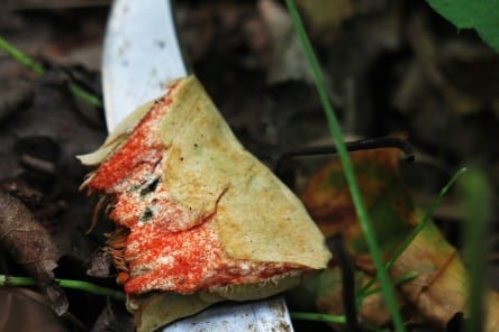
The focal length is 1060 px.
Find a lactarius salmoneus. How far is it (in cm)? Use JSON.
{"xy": [197, 211], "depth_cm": 25.2}
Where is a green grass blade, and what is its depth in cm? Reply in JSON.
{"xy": [416, 229], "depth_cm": 25.9}
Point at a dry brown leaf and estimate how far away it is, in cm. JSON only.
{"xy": [6, 229], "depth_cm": 26.0}
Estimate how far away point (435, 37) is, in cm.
37.7
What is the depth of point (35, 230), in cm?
26.1
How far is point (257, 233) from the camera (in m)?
0.250
